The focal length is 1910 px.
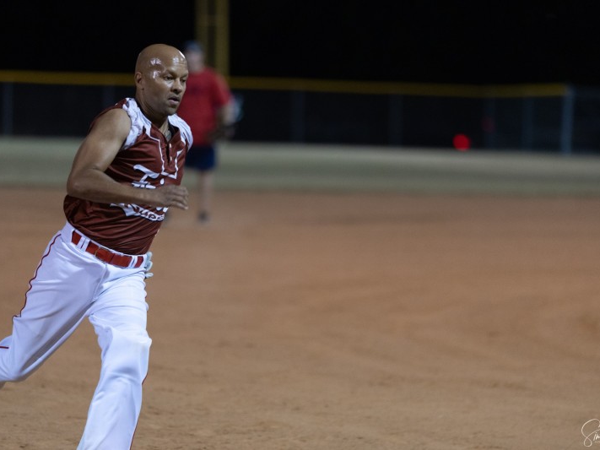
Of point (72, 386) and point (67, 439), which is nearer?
point (67, 439)

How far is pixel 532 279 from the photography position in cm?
1745

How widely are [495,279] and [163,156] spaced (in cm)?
998

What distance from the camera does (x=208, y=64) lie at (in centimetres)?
5382

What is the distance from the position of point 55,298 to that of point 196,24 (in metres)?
60.4

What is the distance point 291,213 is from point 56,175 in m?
9.38

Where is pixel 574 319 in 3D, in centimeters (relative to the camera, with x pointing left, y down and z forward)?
(-207, 71, 1438)

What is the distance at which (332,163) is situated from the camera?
148 ft

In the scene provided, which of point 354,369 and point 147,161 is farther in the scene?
point 354,369

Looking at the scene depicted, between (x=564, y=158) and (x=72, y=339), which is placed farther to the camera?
(x=564, y=158)

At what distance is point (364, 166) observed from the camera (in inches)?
1736

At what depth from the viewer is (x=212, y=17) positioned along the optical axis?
54.4m

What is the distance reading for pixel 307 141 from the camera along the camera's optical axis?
59344 millimetres

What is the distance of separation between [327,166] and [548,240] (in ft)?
67.6

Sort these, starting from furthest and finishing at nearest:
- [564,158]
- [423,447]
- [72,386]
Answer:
[564,158], [72,386], [423,447]

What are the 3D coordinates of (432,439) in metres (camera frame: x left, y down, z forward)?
(-0.62, 1.01, 8.98)

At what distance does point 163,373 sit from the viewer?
11.3m

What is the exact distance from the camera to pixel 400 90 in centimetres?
6018

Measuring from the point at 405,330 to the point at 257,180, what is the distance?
22.7 m

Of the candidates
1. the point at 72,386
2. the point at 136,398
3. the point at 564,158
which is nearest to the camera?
the point at 136,398

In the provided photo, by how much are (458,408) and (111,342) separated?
3.28 metres

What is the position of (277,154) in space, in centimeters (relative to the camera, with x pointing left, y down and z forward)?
(59, -180, 4903)

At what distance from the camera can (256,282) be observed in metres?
17.0
